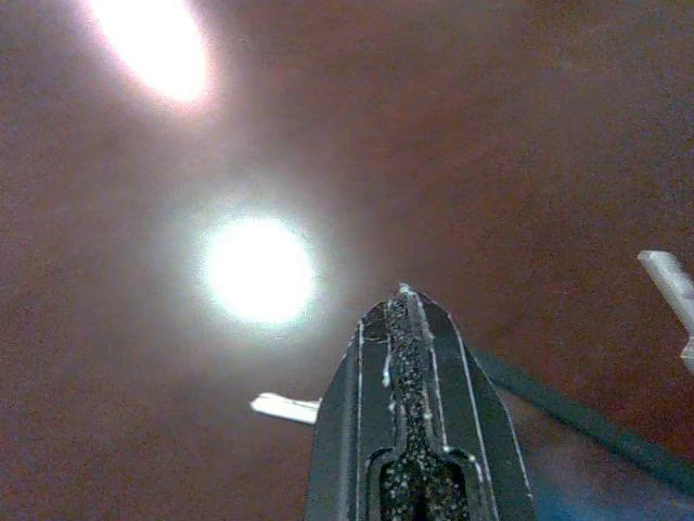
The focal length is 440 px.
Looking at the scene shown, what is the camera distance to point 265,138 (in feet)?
0.684

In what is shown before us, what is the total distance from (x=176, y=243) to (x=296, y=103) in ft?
0.289

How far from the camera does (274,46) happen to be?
0.236 m

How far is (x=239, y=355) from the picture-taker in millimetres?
157

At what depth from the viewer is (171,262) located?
0.186 meters

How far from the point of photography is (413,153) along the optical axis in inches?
7.45

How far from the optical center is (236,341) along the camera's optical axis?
16.0 centimetres

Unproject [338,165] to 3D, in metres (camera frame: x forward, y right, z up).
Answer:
(0.193, -0.005, 0.041)

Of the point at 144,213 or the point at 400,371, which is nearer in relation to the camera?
the point at 400,371

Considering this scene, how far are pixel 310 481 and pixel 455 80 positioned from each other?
0.188 metres

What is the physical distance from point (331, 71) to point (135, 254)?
12.8cm

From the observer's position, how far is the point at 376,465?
6.5cm

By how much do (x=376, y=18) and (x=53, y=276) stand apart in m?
0.201

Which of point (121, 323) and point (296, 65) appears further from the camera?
point (296, 65)

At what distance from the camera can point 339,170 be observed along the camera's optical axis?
0.192 m

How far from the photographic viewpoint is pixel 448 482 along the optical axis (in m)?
0.062

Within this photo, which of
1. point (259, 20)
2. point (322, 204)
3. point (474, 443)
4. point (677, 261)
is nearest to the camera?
point (474, 443)

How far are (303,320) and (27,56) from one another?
0.261m

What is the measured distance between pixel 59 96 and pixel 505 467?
0.971 ft

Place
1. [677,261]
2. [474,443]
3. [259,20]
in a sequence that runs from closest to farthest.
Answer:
[474,443], [677,261], [259,20]

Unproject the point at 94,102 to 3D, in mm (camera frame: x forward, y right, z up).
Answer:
(245, -142, 87)

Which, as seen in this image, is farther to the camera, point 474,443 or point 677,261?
point 677,261

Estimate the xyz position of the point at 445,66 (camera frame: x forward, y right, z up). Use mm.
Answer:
(208, 45, 91)
